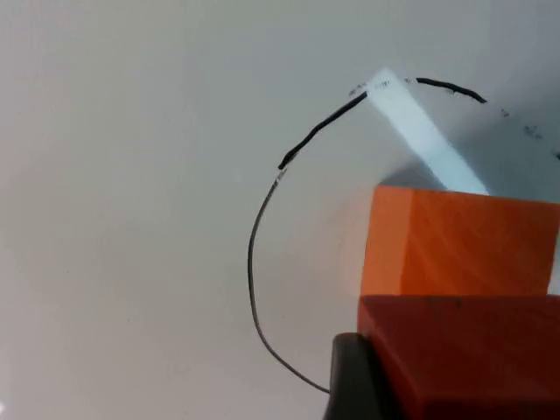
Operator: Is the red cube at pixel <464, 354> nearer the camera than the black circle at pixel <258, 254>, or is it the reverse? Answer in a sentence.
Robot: The red cube sits closer.
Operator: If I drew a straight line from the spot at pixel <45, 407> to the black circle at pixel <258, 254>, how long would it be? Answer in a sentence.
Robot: It's about 4.2 inches.
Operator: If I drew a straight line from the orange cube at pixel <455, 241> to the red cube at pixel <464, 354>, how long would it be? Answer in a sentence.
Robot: I get 3.1 inches.
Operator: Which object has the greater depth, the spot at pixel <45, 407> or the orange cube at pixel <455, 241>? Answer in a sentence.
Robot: It would be the spot at pixel <45, 407>.
